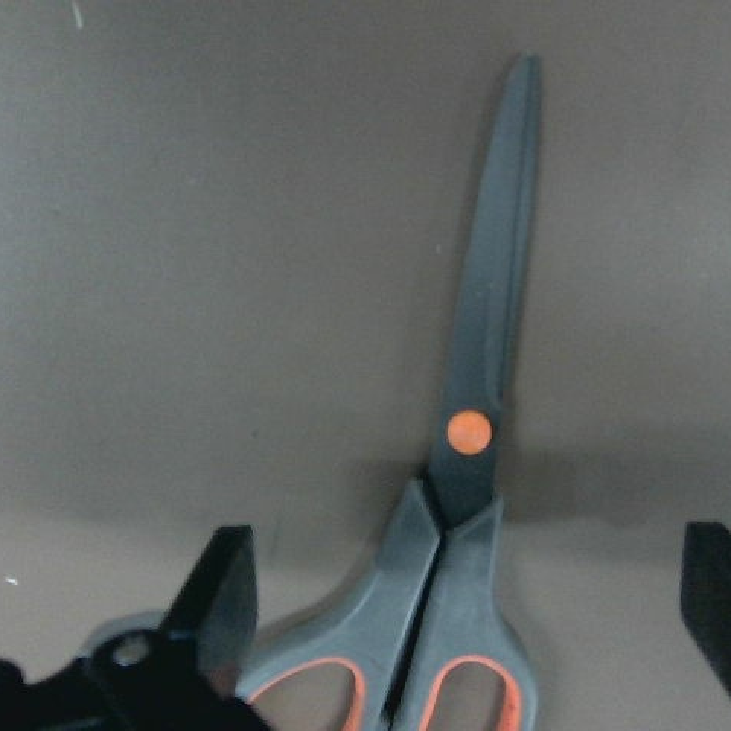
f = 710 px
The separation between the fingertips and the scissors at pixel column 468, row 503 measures 0.8 cm.
